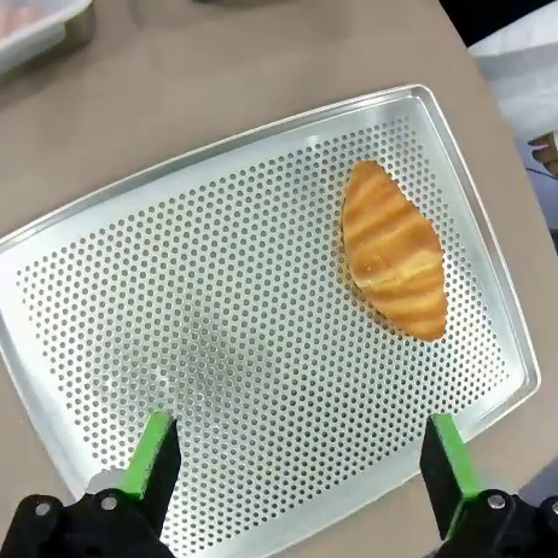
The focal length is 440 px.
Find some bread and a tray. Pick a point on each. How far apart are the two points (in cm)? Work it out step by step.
Bread: at (393, 249), depth ~ 30.1 cm
Tray: at (156, 313), depth ~ 30.5 cm
Offset in the image plane ~ 17.5 cm
Depth offset = 30.5 - 30.1 = 0.4 cm
Straight-line distance = sqrt(offset in the image plane**2 + depth offset**2) = sqrt(17.5**2 + 0.4**2) = 17.5 cm
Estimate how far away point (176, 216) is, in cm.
31.1
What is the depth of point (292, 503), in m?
0.324
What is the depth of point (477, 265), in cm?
37.1
